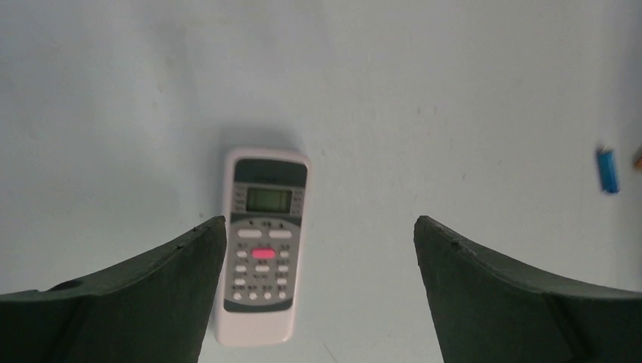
<question>How far laterally do the gripper fingers have to travel to be aligned with the white remote control @ (266, 172)? Reply in plain English.</question>
<answer>The arm's lateral step to align the jaws with the white remote control @ (266, 172) is 1.3 inches left.</answer>
<question>Sideways move to line up with the blue battery @ (609, 183), please. Reply in plain English.</question>
<answer>The left-right offset of the blue battery @ (609, 183) with respect to the end effector is 10.5 inches right.</answer>
<question>distance from camera to the white remote control @ (266, 172)? Reply in plain English.</question>
<answer>The distance between the lens and the white remote control @ (266, 172) is 8.0 inches.</answer>
<question>Ignoring left-right and up-down, how far ahead of the fingers along the gripper's pointing direction is the blue battery @ (609, 183)? Reply in plain English.</question>
<answer>Ignoring sideways offset, the blue battery @ (609, 183) is ahead of the fingertips along the gripper's pointing direction by 4.3 inches.</answer>
